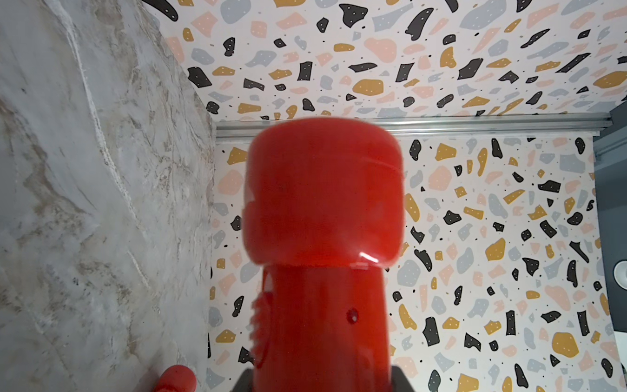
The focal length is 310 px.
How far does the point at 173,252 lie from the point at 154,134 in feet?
0.51

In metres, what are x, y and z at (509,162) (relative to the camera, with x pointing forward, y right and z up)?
(0.780, 0.493, 0.078)

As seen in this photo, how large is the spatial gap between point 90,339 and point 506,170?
2.836 ft

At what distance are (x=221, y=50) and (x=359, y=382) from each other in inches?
21.38

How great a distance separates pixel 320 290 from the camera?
0.236 feet

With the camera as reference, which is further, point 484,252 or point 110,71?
point 484,252

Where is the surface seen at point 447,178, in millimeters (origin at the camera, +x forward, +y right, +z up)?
(761, 330, 39)

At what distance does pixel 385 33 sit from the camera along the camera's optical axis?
1.649 feet

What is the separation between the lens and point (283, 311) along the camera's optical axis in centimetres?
7.3

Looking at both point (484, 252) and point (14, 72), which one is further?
point (484, 252)

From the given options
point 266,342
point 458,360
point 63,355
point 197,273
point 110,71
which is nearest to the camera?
point 266,342

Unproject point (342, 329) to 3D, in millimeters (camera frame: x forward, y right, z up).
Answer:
(70, 7, -29)

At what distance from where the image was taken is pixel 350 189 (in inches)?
2.90

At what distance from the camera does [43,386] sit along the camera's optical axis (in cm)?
22.2

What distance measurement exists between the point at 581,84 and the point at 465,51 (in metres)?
0.33

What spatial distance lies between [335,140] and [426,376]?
2.452ft

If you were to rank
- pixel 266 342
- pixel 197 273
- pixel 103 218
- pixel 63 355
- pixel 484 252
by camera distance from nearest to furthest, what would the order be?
pixel 266 342 → pixel 63 355 → pixel 103 218 → pixel 197 273 → pixel 484 252

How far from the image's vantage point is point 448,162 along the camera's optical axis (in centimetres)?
76.9

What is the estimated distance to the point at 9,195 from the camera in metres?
0.20

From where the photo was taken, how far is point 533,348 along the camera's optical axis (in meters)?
0.70

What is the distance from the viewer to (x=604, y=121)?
2.564 ft

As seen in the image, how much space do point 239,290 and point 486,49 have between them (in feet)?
2.12

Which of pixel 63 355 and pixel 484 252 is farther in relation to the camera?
pixel 484 252
